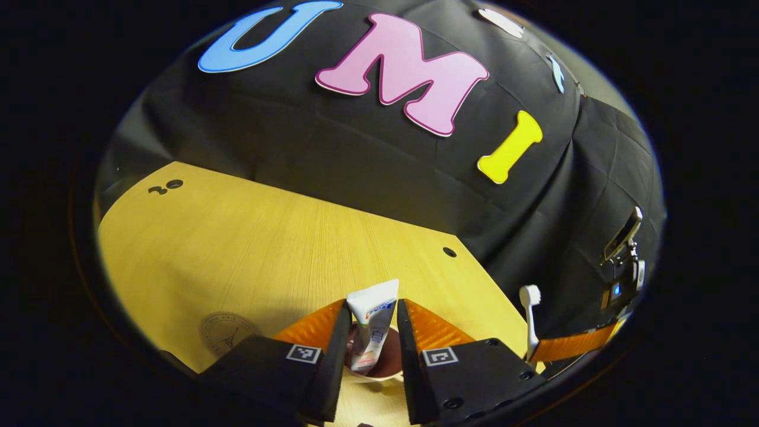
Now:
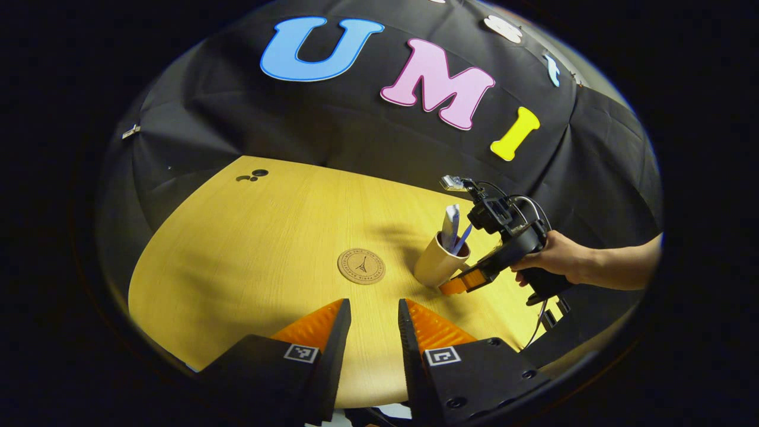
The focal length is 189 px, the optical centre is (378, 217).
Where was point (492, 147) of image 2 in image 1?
[480, 164]
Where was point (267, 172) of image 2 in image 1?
[182, 183]
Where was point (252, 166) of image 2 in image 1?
[173, 175]
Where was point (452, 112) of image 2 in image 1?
[424, 108]
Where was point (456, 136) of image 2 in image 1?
[430, 144]
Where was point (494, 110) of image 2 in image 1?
[486, 112]
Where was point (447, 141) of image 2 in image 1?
[415, 152]
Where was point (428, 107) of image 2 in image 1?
[387, 97]
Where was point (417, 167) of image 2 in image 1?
[371, 187]
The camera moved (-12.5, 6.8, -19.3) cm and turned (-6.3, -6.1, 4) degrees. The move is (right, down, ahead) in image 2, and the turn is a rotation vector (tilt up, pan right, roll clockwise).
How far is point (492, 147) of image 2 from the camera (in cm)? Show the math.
In image 1: (480, 164)
Lens distortion: too large to triangulate
Depth by eye ≈ 62.6 cm
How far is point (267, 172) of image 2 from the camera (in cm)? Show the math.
In image 1: (182, 183)
Lens distortion: too large to triangulate
Depth by eye ≈ 50.6 cm
